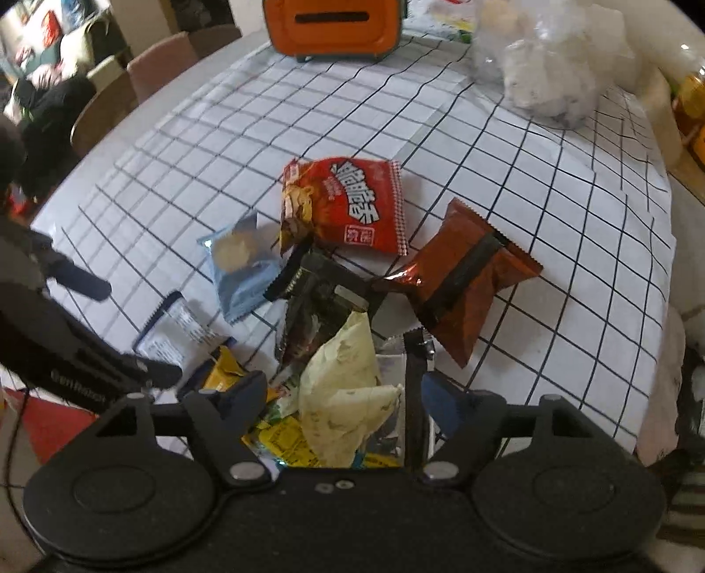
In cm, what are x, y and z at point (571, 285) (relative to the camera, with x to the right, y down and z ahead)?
(19.5, -1.3, 23.6)

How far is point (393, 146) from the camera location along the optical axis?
309 mm

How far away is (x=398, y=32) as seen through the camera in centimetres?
32.9

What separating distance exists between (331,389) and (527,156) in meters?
0.320

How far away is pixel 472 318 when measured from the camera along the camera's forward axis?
20.3cm

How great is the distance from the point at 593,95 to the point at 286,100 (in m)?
0.396

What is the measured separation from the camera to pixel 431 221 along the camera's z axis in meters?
0.269

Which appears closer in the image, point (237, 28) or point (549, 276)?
point (549, 276)

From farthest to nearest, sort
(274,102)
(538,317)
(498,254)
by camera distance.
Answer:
(274,102) → (538,317) → (498,254)

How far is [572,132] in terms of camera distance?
314 mm

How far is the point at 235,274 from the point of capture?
249 millimetres

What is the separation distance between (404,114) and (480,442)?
36.4 cm

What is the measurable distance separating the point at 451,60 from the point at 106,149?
552mm

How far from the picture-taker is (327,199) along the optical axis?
0.805 feet

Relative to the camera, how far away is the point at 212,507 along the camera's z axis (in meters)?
0.044

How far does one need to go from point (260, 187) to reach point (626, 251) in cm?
38.1

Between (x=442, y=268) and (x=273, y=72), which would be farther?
(x=273, y=72)

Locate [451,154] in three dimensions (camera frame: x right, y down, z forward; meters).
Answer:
(0.108, -0.150, 0.301)

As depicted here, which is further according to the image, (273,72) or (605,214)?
(273,72)

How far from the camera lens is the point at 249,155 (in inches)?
12.56

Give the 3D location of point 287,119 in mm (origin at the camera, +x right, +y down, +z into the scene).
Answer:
(-69, -212, 340)

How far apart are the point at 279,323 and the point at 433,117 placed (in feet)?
0.943

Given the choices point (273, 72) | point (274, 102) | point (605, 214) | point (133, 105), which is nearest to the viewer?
point (605, 214)
